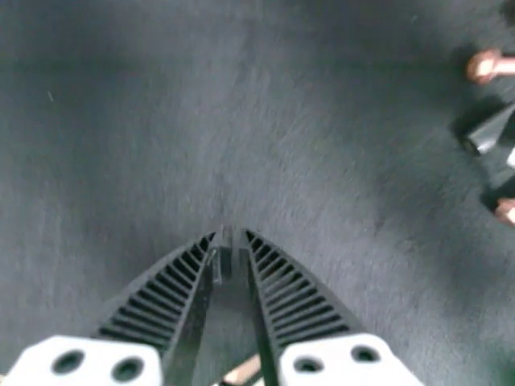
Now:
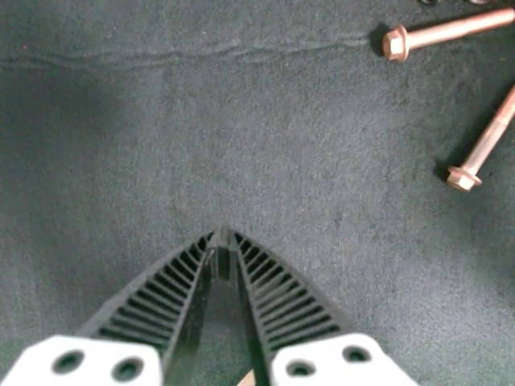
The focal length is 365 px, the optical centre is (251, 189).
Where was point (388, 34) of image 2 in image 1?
[477, 56]
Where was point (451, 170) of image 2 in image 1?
[503, 200]
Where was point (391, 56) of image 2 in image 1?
[473, 78]
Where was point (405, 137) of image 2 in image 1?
[465, 159]
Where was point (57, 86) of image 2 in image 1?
[135, 29]
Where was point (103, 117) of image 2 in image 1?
[173, 70]
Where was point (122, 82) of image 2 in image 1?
[201, 41]
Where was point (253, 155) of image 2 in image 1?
[313, 143]
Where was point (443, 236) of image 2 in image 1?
[477, 263]
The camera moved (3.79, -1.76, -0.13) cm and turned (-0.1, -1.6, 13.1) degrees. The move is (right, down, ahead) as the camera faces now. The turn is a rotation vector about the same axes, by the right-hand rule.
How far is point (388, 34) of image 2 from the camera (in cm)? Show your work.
In image 1: (477, 56)
Lens distortion: small
Without the rotation = (477, 56) rotated by (0.1, 1.6, -13.1) degrees = (454, 3)
Disparity in x = 454 - 388 = 66 px
Pixels from centre = 454 - 251 = 203 px
Depth = (focal length * move right - pixels from centre * move ahead) / disparity = (365 * 3.79 - 203 * (-0.13)) / 66 = (1383.35 - (-26.39)) / 66 = 1409.74 / 66 = 21.4 cm
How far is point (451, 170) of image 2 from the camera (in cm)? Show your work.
In image 1: (503, 200)
Lens distortion: small
Without the rotation = (503, 200) rotated by (0.1, 1.6, -13.1) degrees = (514, 140)
Disparity in x = 514 - 451 = 63 px
Pixels from centre = 514 - 251 = 263 px
Depth = (focal length * move right - pixels from centre * move ahead) / disparity = (365 * 3.79 - 263 * (-0.13)) / 63 = (1383.35 - (-34.19)) / 63 = 1417.54 / 63 = 22.5 cm
